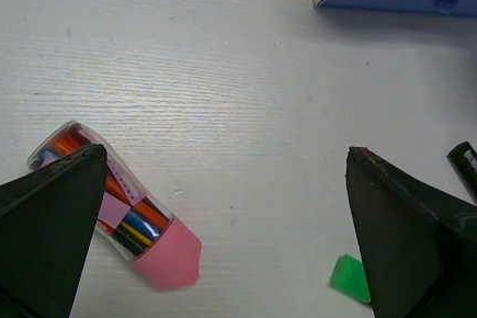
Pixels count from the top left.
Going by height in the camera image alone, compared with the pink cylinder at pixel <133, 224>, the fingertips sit higher.
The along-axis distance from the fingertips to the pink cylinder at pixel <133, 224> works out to 1.3 inches.
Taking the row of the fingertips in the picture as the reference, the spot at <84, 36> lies above it.
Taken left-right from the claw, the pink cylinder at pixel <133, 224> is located 2.4 inches to the left.
